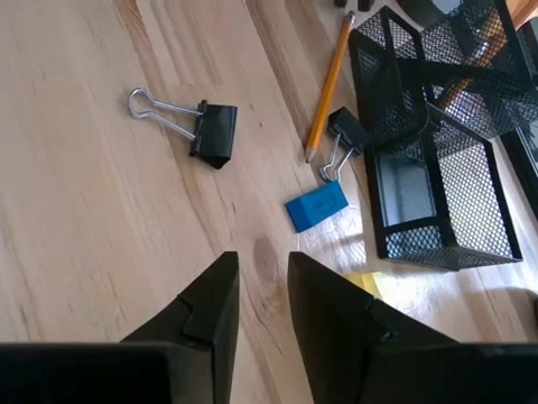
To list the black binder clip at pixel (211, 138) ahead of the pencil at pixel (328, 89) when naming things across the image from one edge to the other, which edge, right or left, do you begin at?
Left
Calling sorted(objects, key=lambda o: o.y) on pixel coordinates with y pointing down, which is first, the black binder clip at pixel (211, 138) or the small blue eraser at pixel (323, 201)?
The black binder clip
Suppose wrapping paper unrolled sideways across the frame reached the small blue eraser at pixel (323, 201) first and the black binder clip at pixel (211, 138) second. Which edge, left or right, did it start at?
Right
